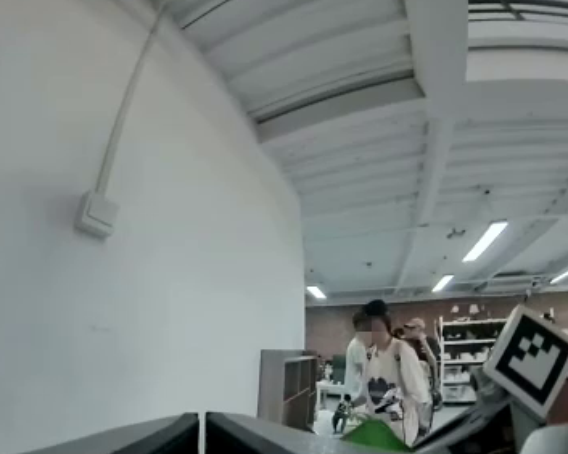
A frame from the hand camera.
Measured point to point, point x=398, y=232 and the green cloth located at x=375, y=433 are 11.7 feet apart.
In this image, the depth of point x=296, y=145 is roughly 6.8 feet.
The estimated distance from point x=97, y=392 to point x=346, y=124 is 6.1 feet.
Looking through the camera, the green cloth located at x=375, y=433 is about 0.6 feet away.
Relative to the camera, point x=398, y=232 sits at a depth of 11.3 feet.
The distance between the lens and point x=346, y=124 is 5.5 feet.
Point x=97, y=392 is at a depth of 1.1 feet.
